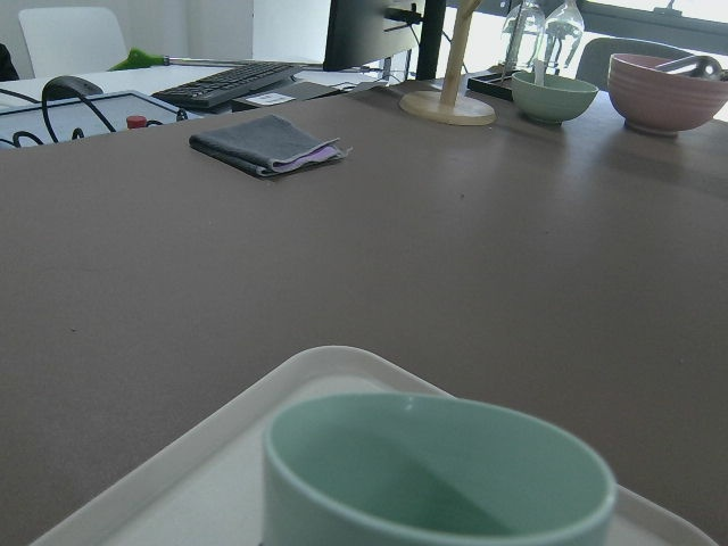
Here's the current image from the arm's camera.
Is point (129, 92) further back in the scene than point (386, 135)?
yes
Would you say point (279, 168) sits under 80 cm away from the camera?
yes
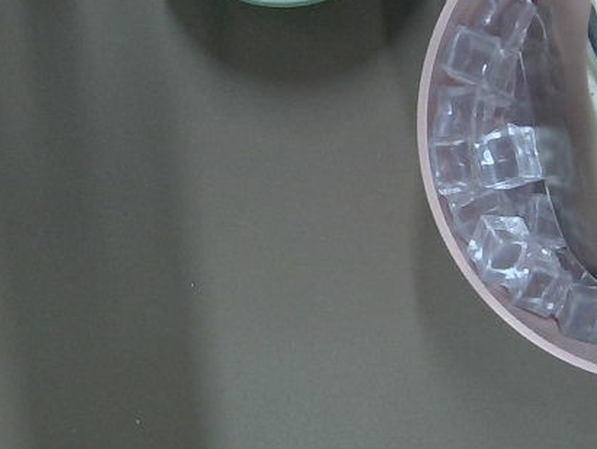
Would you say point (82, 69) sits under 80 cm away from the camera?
yes
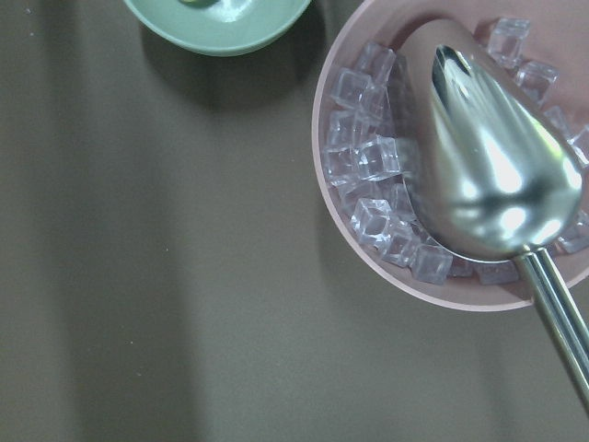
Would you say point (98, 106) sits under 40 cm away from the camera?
yes
